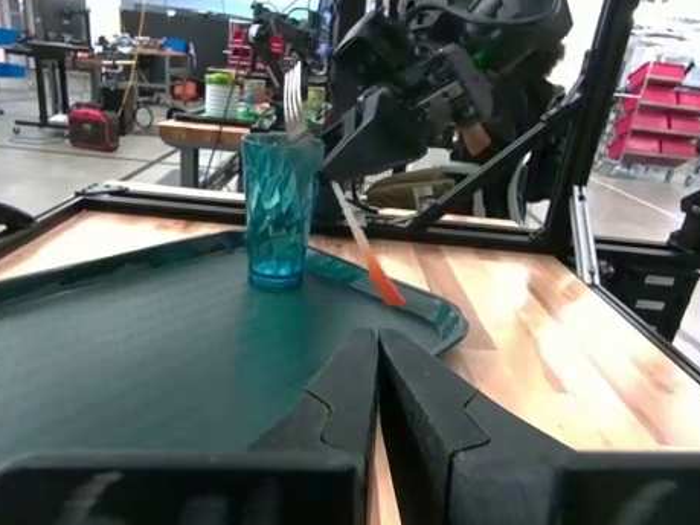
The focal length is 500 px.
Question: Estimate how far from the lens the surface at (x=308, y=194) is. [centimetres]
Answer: 53.6 cm

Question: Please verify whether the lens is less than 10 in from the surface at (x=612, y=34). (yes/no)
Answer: No

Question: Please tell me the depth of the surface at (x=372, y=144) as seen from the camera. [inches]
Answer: 15.1 in

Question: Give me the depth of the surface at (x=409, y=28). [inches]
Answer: 15.8 in

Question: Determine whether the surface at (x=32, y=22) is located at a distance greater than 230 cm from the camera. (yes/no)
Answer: Yes

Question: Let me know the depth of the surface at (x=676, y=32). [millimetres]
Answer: 4792 mm

